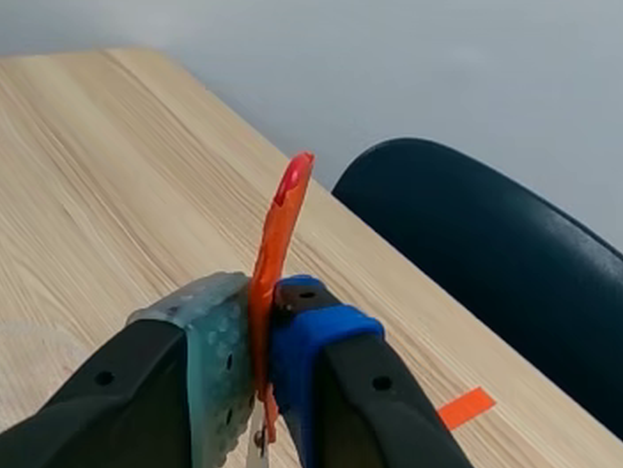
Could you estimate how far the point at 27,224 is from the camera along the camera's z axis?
1.969 feet

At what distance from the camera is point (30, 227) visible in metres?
0.60

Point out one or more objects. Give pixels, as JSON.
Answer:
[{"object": "orange clip", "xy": [278, 243]}]

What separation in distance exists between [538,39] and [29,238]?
68.2 centimetres

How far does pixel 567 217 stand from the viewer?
632 mm

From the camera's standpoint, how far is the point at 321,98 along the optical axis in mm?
965

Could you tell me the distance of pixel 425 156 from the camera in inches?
27.45

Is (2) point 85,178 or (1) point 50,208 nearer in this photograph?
(1) point 50,208

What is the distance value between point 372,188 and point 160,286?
253 millimetres

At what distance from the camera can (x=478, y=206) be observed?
2.178 ft

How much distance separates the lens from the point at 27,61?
2.740 ft

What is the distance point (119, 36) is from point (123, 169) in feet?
0.98

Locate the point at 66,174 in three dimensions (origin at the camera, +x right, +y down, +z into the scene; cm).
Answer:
(-23.3, -5.6, 66.9)

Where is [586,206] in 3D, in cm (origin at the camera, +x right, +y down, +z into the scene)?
(42.6, -4.2, 106.7)

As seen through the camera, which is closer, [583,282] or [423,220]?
[583,282]

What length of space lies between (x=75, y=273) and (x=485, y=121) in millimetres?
638

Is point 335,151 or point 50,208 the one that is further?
point 335,151

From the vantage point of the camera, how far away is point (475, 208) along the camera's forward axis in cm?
66.5
